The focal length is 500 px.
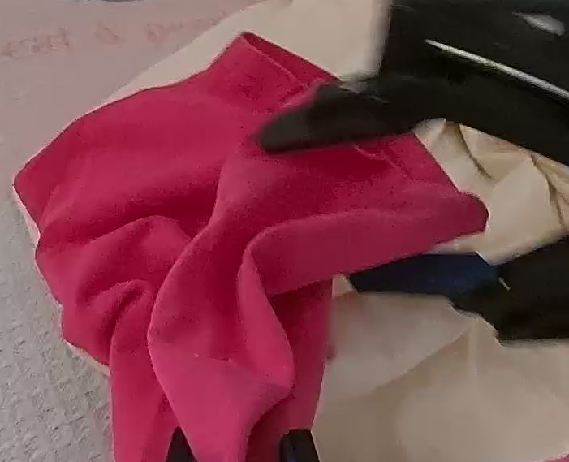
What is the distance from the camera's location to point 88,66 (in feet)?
1.03

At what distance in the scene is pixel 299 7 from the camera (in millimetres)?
408

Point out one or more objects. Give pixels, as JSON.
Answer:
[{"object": "crimson garment", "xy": [212, 278]}]

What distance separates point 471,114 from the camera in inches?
4.58

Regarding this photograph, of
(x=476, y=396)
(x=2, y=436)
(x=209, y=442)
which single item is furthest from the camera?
(x=476, y=396)

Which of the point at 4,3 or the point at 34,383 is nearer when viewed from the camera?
the point at 34,383

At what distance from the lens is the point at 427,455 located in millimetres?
195

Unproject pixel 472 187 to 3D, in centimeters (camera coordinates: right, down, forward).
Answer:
(13.0, -3.3, 33.1)

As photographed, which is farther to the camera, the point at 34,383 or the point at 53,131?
the point at 53,131

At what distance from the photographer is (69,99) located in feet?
0.96

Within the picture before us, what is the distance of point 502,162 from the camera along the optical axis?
1.104 ft

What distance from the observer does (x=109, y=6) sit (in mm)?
346

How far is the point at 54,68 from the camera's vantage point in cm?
29.9

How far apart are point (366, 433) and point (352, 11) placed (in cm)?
35.3

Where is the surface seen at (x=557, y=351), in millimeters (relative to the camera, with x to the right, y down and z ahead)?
(154, 62, 245)

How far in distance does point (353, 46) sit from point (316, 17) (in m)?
0.05

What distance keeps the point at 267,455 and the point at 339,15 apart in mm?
383

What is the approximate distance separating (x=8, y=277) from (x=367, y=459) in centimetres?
17.5
